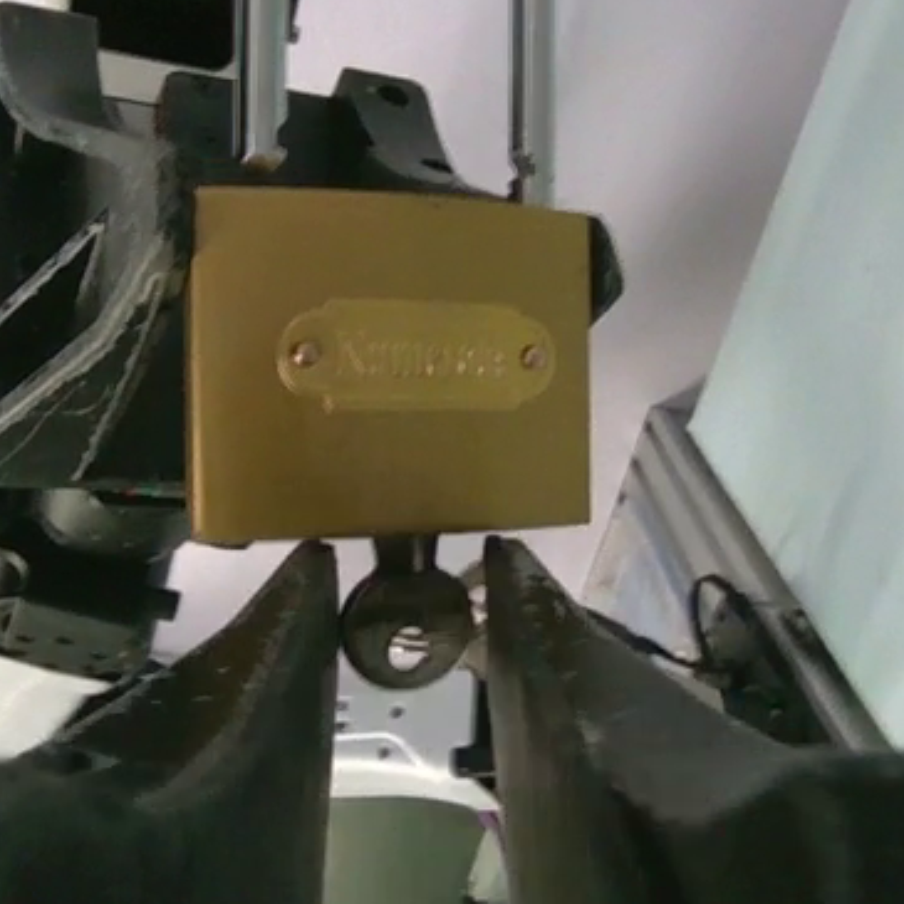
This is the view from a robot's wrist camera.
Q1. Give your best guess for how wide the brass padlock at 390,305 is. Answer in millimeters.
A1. Around 53 mm across.

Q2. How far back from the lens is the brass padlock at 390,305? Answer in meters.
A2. Roughly 0.136 m from the viewpoint.

